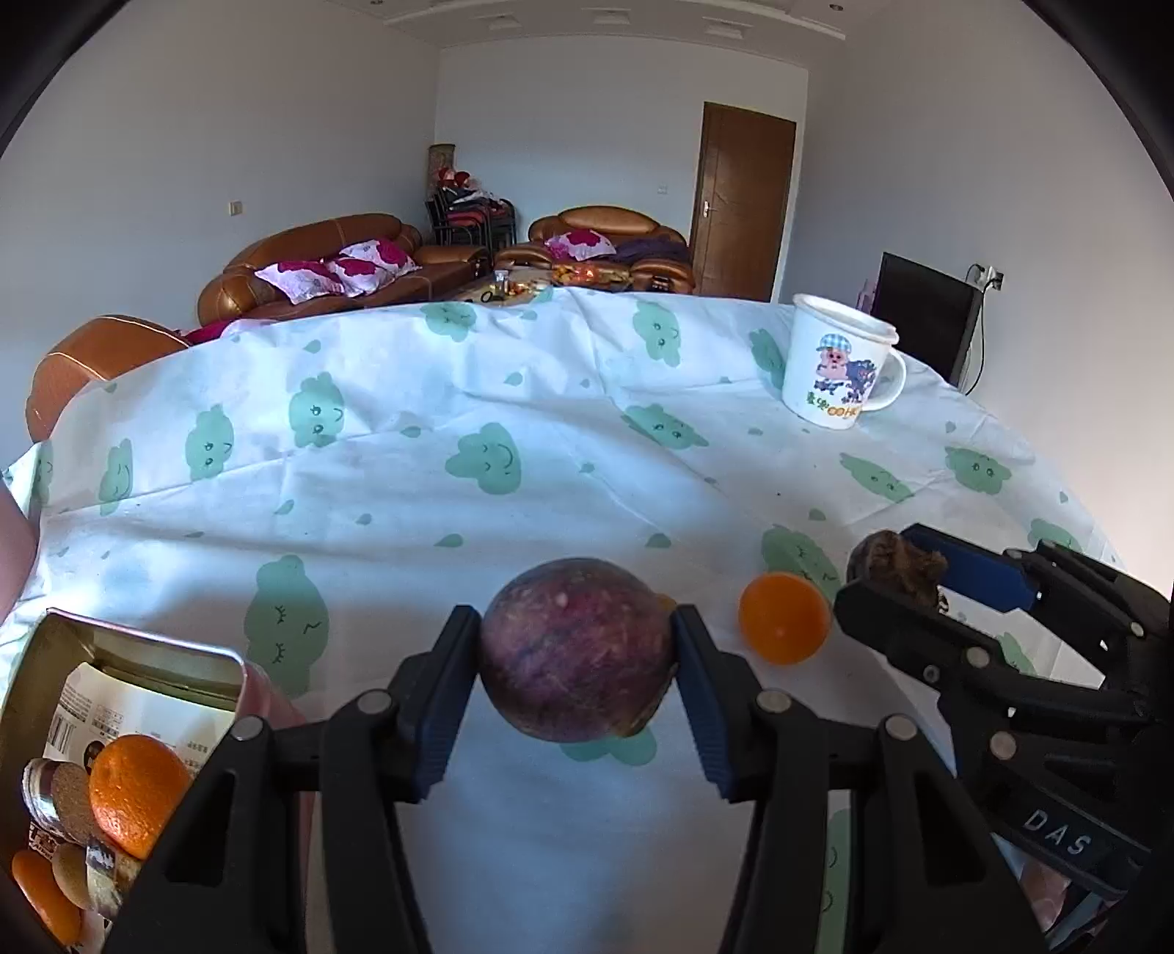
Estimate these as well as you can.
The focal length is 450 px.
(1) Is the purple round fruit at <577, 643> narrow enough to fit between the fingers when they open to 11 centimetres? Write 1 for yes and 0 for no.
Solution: 1
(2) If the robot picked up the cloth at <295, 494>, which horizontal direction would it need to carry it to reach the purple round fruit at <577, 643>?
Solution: right
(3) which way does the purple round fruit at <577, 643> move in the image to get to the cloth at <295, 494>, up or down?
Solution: up
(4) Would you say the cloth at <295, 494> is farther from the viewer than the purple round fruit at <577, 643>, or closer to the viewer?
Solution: farther
